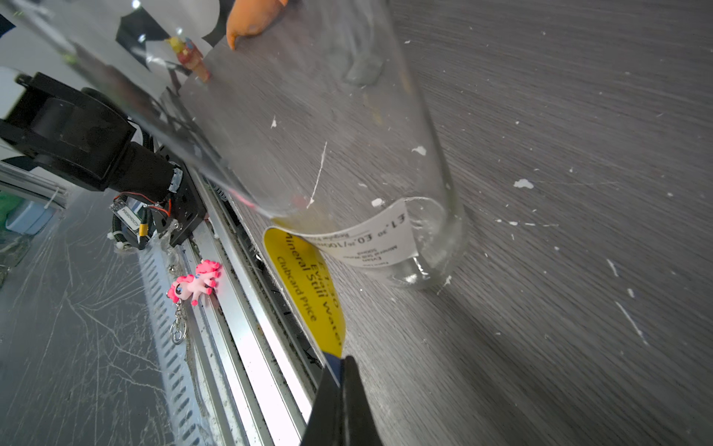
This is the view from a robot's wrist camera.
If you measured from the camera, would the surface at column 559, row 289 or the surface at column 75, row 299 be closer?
That would be the surface at column 559, row 289.
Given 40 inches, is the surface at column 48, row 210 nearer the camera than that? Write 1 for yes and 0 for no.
1
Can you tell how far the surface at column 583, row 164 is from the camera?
Somewhere near 6.3 inches.
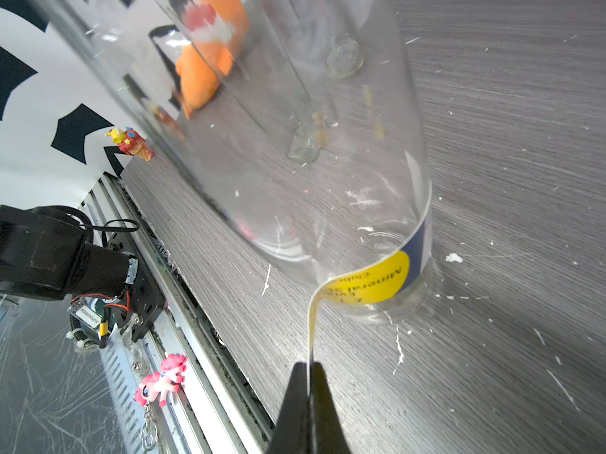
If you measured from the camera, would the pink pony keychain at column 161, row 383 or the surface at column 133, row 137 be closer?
That would be the pink pony keychain at column 161, row 383.
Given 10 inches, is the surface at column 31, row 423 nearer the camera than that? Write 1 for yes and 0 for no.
0
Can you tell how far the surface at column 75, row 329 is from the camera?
Somewhere near 14.6 inches.
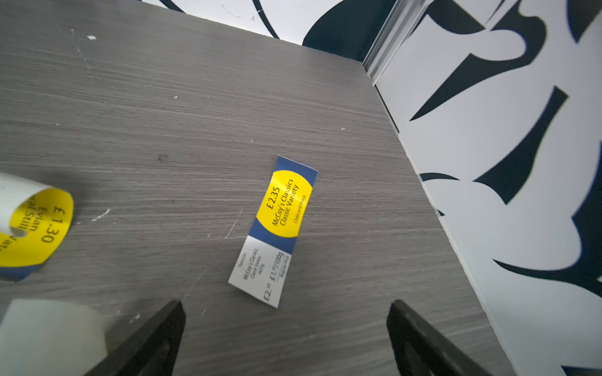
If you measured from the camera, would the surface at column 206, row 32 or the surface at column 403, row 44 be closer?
That would be the surface at column 206, row 32.
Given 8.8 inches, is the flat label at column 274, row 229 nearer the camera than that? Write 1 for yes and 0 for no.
1
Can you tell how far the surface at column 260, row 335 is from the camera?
Somewhere near 5.5 inches.
